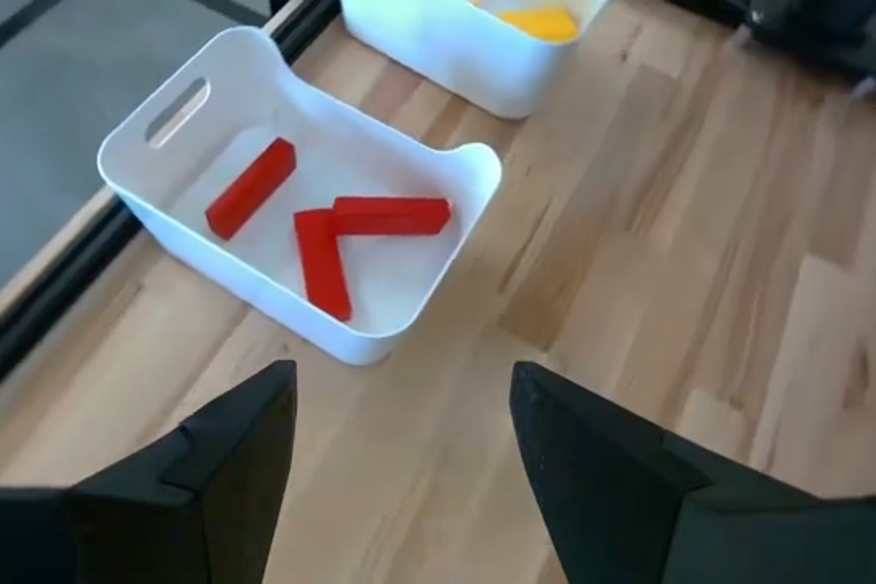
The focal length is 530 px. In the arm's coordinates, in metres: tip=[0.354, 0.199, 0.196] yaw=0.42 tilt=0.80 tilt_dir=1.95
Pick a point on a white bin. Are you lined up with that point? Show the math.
White bin: pixel (359, 159)
Going straight down, the gripper lands at: (369, 491)
Gap right in the picture: about -0.007 m
Gap up in the picture: about 0.218 m
Picture right, in the arm's axes = (cos(yaw), sin(yaw)) = (cos(0.42), sin(0.42)) = (0.913, 0.408)
Picture up, in the arm's axes = (-sin(yaw), cos(yaw)) = (-0.408, 0.913)
Move = gap right * picture right + gap up * picture up = -0.007 * (0.913, 0.408) + 0.218 * (-0.408, 0.913) = (-0.095, 0.196) m
Target = tip + move = (0.354, 0.199) + (-0.095, 0.196) = (0.259, 0.395) m
Distance to move = sqrt((-0.095)^2 + 0.196^2) = 0.218 m
Lined up (within 0.02 m)? 0.218 >= 0.02, so no
